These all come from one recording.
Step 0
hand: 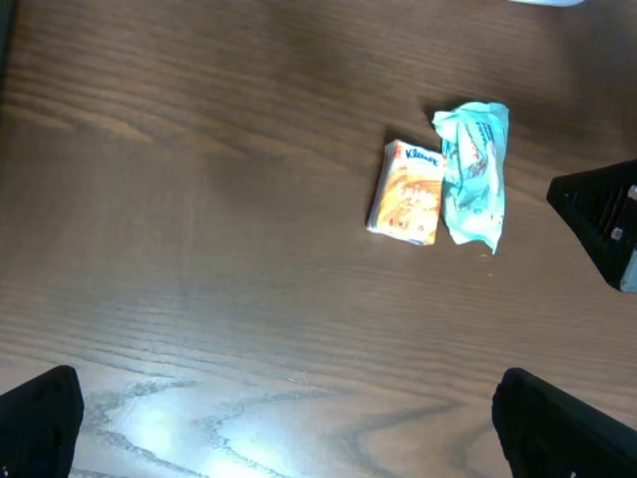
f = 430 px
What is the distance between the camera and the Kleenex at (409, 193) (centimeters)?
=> 33.9 cm
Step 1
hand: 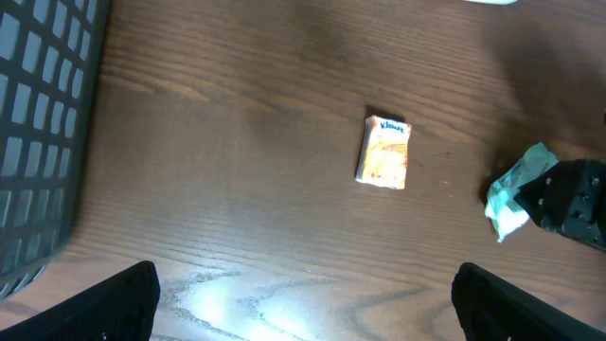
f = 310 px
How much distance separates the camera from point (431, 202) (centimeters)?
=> 37.1 cm
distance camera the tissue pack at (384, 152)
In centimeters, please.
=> 33.3 cm
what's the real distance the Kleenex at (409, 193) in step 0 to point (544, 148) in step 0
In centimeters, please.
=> 15.8 cm
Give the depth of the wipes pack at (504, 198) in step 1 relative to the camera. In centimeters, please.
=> 35.6 cm
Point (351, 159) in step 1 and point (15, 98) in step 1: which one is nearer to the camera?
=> point (15, 98) in step 1
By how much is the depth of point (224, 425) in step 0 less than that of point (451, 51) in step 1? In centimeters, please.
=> 5.3 cm
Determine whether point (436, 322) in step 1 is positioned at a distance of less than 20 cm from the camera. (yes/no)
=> no
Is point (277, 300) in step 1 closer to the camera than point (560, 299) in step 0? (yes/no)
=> yes
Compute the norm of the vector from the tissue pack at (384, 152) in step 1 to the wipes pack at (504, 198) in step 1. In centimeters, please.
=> 15.7 cm
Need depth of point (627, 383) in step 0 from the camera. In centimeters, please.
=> 40.8 cm
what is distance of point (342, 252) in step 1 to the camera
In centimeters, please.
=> 35.3 cm
